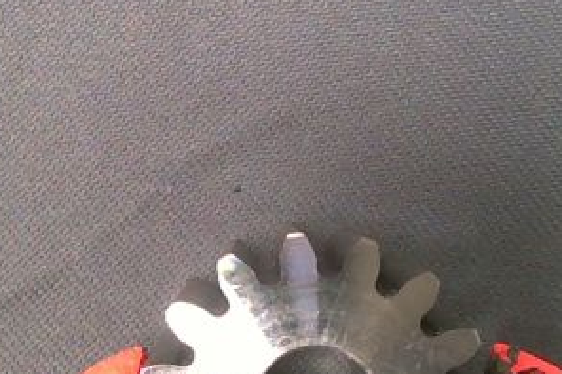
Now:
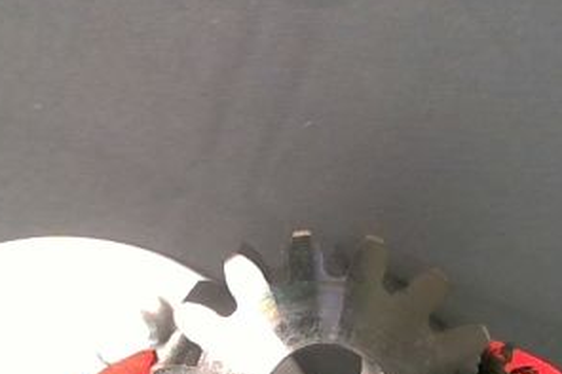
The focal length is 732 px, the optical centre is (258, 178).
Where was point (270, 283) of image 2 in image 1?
moved
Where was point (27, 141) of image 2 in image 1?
out of view
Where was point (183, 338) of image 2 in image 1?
on the gripper
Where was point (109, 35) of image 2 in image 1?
out of view
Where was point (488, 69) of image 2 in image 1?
out of view
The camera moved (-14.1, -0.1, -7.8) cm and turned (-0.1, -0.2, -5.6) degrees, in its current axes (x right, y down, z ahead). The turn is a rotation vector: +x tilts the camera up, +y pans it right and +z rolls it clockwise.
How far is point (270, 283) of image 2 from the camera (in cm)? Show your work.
In image 1: it moved, so can't triangulate
Estimated depth ≈ 8.4 cm
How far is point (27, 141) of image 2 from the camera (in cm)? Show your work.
In image 1: out of view, so can't triangulate
Estimated depth ≈ 18.5 cm
